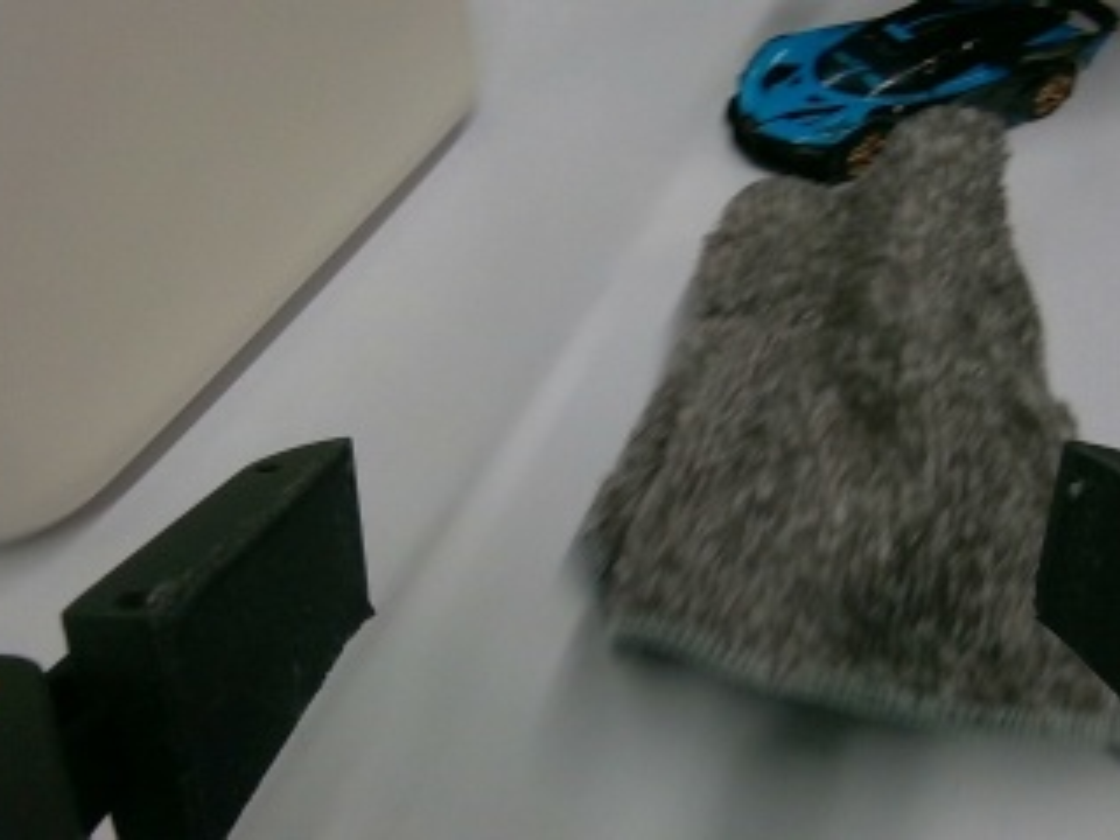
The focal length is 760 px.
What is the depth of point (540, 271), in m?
0.26
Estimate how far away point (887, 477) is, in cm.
16.9
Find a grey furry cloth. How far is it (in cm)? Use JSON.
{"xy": [817, 523], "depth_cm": 16.7}
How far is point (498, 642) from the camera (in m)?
0.18
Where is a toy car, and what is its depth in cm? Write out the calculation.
Position in the image: (985, 54)
Endpoints: (734, 126), (1112, 34)
Span in the image = √((1112 - 734)² + (126 - 34)²) = 389 px
Physical span ≈ 15.4 cm
Depth = focal length · physical span / span in the image = 760 · 15.4 / 389 = 30.1 cm
